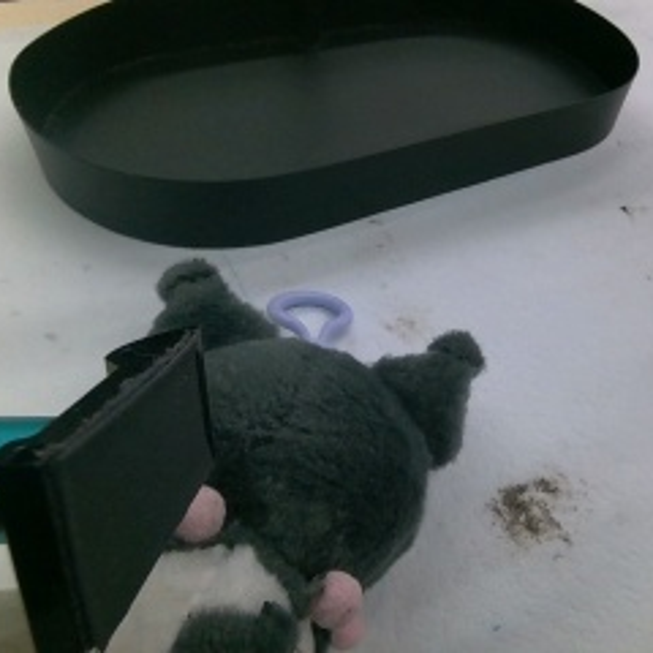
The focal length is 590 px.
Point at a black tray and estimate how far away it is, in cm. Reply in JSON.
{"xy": [240, 121], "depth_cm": 27.3}
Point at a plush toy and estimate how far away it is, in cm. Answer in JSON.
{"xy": [338, 428], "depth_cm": 11.9}
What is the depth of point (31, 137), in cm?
21.1
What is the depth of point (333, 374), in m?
0.13
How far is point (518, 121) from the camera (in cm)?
25.1
